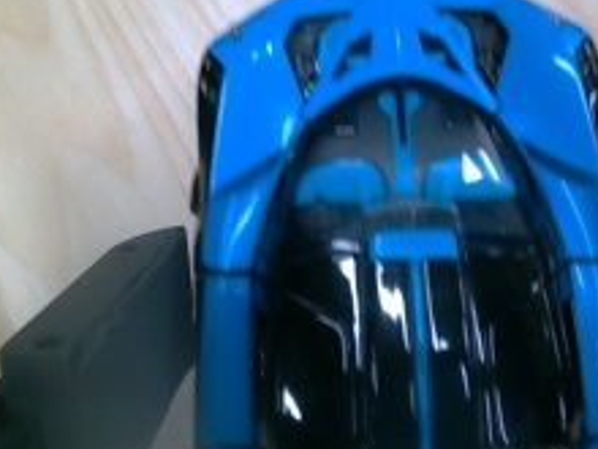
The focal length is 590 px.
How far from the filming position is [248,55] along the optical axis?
100 mm

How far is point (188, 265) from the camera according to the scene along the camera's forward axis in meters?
0.088

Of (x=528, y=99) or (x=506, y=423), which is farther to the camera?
(x=528, y=99)

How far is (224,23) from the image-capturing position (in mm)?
132

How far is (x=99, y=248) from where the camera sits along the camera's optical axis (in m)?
0.120

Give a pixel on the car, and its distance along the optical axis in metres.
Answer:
[406,265], 0.068 metres

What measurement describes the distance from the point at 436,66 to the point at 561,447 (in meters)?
0.060

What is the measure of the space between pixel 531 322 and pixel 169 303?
0.047 metres

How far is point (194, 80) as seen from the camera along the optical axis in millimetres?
129

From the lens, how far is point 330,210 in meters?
0.077

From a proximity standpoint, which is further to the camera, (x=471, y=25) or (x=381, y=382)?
(x=471, y=25)

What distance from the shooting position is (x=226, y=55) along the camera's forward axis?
101mm

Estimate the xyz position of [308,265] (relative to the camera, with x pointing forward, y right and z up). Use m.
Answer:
(0.074, 0.001, -0.005)

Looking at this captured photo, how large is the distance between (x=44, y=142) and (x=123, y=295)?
70mm

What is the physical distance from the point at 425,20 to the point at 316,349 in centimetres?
6.1

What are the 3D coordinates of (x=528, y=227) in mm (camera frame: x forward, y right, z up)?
(73, 30, 0)

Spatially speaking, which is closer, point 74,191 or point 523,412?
point 523,412

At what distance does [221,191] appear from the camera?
3.44 inches
